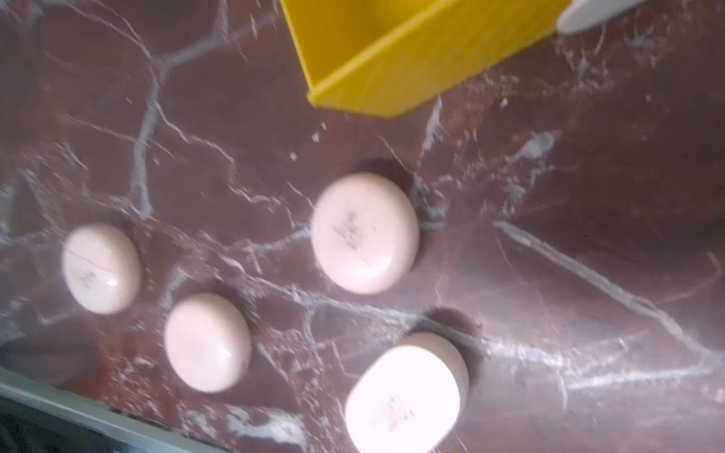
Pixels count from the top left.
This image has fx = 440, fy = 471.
(1) More than 50 cm between the camera and the surface at column 250, row 8?
Solution: no
(2) More than 30 cm between the camera and the surface at column 446, row 181?
Solution: no
(3) More than 9 cm between the camera and the surface at column 720, row 216?
Solution: yes
(4) More than 20 cm between the camera and the surface at column 158, row 242?
Solution: yes
(5) More than 50 cm between the camera and the surface at column 392, row 299?
Solution: no
(6) More than 10 cm between the camera and the surface at column 467, row 386?
Solution: yes
